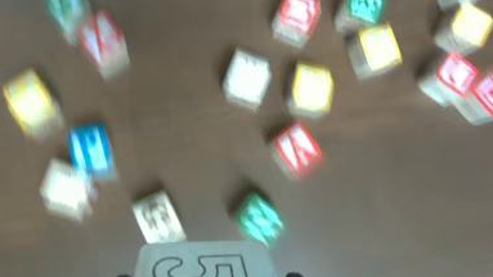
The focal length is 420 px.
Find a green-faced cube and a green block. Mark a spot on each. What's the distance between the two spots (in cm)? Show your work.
Green-faced cube: pixel (67, 4), depth ≈ 35.2 cm
Green block: pixel (259, 222), depth ≈ 33.9 cm
Difference in the image plane ≈ 24.1 cm
Depth difference = 35.2 - 33.9 = 1.3 cm
Distance = √(difference in the image plane² + depth difference²) = √(24.1² + 1.3²) = 24.1 cm
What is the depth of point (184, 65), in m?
0.38
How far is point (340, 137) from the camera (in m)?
0.38
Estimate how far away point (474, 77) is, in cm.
35.9
